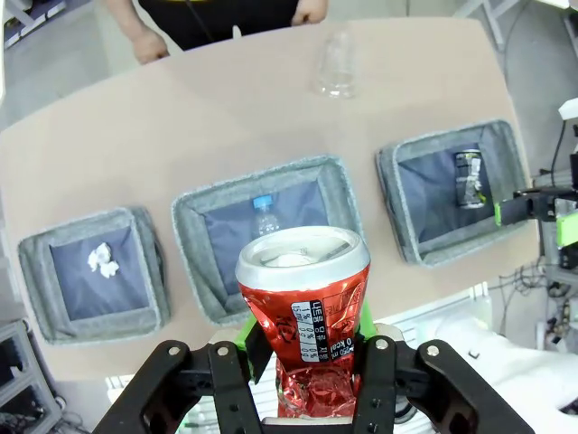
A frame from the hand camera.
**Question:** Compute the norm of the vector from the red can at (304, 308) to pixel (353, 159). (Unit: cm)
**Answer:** 52.4cm.

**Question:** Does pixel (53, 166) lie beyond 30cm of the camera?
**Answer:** Yes.

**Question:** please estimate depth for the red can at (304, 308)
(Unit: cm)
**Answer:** 9.7cm.

